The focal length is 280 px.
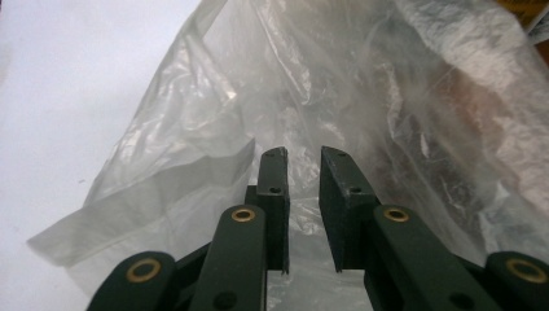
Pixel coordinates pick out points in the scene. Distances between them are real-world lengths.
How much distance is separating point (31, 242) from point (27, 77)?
9.5cm

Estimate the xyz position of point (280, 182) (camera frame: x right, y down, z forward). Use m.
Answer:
(0.002, 0.008, 0.085)

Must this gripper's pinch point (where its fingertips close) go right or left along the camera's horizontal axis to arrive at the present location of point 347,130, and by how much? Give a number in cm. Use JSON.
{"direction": "right", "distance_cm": 2.8}

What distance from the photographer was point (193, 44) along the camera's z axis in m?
0.169

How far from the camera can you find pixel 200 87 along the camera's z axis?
0.157 metres

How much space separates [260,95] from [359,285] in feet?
0.355

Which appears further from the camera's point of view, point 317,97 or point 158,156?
point 317,97

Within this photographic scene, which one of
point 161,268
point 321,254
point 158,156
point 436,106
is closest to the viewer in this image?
point 161,268

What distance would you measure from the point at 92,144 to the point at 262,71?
0.097 metres

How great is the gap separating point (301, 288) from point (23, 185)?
124mm

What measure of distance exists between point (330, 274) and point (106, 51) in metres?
0.168

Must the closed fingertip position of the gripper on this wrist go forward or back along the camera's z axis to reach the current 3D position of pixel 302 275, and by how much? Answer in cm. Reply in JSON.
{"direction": "back", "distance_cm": 1.8}

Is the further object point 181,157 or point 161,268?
point 181,157

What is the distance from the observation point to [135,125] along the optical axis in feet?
0.433

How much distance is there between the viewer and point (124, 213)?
0.102 metres

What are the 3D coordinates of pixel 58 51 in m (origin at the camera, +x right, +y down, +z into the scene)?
(-0.124, -0.060, 0.160)

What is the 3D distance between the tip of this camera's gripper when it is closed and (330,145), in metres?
0.031

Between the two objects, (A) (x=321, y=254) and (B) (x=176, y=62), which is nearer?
(A) (x=321, y=254)

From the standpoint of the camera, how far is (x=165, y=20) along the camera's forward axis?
0.177m

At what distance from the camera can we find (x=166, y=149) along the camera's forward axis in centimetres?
12.4

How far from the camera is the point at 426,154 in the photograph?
13.4 centimetres

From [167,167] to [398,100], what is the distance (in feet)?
0.425

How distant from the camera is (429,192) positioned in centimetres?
12.1

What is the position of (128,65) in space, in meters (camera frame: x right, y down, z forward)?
(-0.081, -0.050, 0.157)

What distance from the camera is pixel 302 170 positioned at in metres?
0.126

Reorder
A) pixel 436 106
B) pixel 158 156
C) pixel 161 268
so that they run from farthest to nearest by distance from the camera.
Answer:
pixel 436 106, pixel 158 156, pixel 161 268

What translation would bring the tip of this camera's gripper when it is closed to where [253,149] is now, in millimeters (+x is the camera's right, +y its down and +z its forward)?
(-20, -9, 19)
